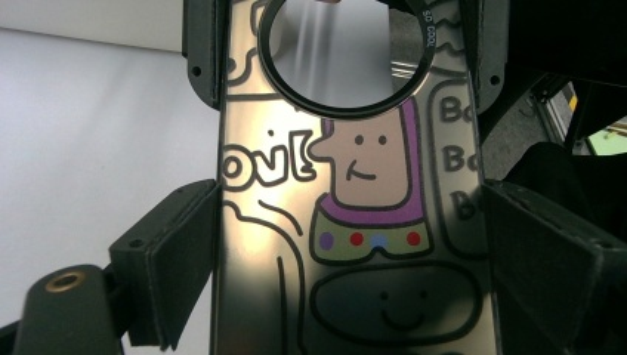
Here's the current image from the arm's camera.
3D distance between the spot at (169, 243) and the case at (346, 222) (cm):
4
3D distance between the spot at (413, 317) and the spot at (53, 36) (cm):
33
3D distance between the spot at (163, 340) and the spot at (524, 212) (cm):
8
3D distance between the spot at (203, 120) and the spot at (266, 219) (cm):
17
camera range to the case at (346, 222) (cm):
8
camera depth of the spot at (163, 340) (cm):
6
